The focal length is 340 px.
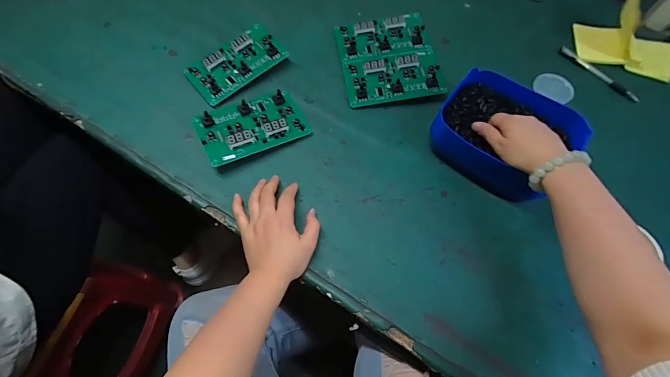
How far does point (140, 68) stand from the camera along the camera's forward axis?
1.989 feet

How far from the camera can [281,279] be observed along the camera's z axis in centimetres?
42.5

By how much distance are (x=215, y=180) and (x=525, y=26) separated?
680 mm

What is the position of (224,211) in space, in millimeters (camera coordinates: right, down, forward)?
(-160, 34, 495)

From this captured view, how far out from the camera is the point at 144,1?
676mm

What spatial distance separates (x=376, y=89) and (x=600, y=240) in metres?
0.381

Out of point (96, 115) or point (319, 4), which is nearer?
point (96, 115)

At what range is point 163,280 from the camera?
3.448ft

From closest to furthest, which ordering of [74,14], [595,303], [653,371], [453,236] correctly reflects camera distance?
[653,371] < [595,303] < [453,236] < [74,14]

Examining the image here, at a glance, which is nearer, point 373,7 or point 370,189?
point 370,189

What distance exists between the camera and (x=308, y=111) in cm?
58.4

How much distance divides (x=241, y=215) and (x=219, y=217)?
0.130 ft

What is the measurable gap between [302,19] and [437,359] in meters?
0.637

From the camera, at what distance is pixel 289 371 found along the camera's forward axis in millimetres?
961

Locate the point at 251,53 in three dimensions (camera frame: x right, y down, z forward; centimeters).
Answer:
(-15.0, -24.1, 60.9)

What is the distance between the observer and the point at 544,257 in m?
0.477

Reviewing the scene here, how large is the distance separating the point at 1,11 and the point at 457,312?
3.241 ft

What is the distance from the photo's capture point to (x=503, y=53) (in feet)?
2.238

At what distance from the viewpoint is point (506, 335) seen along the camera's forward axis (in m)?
0.447

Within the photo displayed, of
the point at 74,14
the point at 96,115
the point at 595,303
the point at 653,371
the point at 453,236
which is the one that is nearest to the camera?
the point at 653,371

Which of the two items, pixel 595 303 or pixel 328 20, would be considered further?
pixel 328 20

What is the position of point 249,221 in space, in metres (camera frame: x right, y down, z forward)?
(-0.118, 0.046, 0.471)

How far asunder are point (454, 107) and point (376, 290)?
30.6 centimetres
